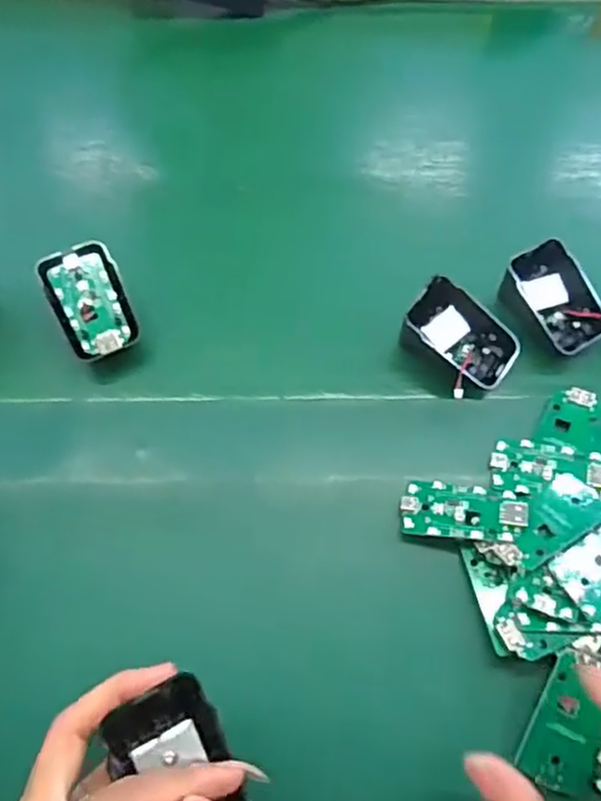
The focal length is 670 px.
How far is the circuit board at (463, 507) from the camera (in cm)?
35.9
